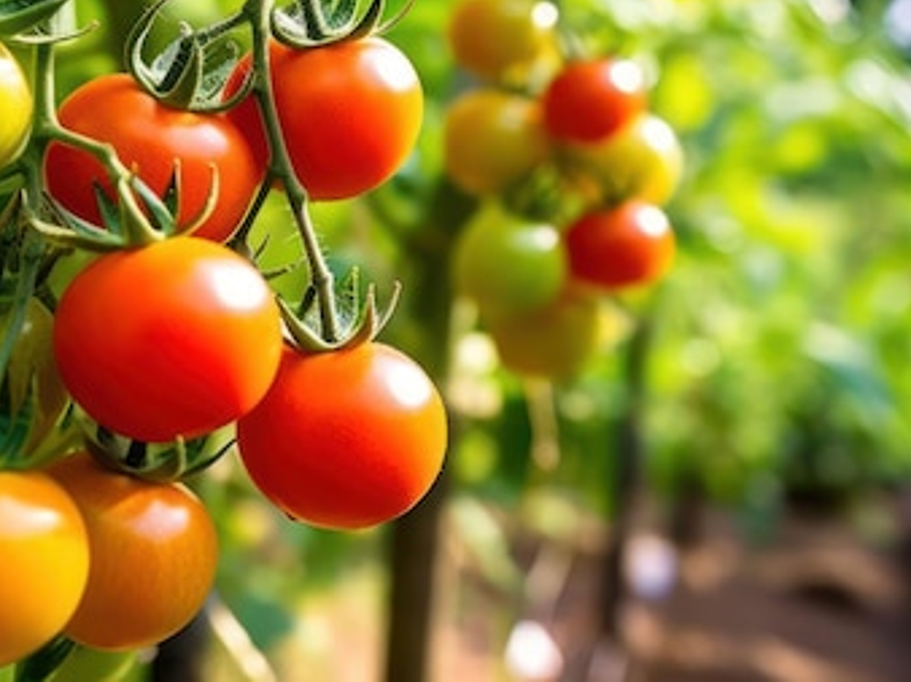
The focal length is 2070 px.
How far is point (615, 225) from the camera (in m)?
0.559
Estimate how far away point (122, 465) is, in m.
0.338
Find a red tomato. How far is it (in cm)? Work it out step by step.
Position in the image: (168, 338)
Edges: (55, 354), (281, 324)
Span in the image = √((281 - 55)² + (354 - 324)²) = 228 px
True span ≈ 3.5 cm
Distance from the camera = focal length × true span / span in the image = 2070 × 3.5 / 228 = 31.8 cm
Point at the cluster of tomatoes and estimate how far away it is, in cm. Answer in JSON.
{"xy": [551, 181], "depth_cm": 57.9}
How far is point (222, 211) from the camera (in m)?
0.341
